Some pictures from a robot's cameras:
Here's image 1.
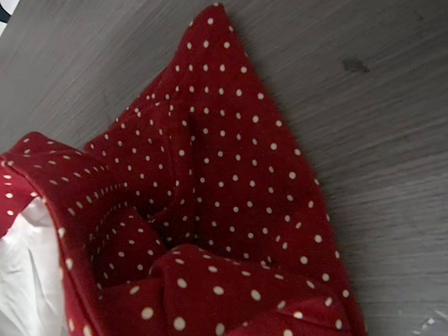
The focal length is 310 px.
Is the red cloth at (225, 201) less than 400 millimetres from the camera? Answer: yes
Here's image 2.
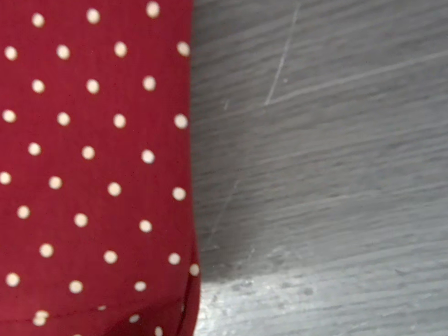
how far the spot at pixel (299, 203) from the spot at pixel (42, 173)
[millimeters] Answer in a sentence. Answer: The Euclidean distance from the spot at pixel (299, 203) to the spot at pixel (42, 173) measures 85 millimetres.
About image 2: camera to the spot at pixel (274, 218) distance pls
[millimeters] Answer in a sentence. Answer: From the lens, the spot at pixel (274, 218) is about 111 millimetres away.
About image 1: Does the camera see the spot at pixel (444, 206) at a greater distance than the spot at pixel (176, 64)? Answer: no
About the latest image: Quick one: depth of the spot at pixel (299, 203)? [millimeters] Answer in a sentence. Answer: From the lens, the spot at pixel (299, 203) is about 110 millimetres away.
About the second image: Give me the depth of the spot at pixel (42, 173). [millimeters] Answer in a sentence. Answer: Looking through the camera, the spot at pixel (42, 173) is about 88 millimetres away.
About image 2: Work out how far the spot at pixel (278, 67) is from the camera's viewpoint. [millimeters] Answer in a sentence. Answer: From the lens, the spot at pixel (278, 67) is about 102 millimetres away.
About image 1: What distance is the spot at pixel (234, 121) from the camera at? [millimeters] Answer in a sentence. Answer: Measured from the camera, the spot at pixel (234, 121) is 189 millimetres away.
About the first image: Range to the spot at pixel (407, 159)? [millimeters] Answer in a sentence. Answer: Seen from the camera, the spot at pixel (407, 159) lies at a depth of 152 millimetres.
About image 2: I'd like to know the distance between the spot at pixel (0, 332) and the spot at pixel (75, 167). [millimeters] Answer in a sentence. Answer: The actual distance between the spot at pixel (0, 332) and the spot at pixel (75, 167) is close to 56 millimetres.
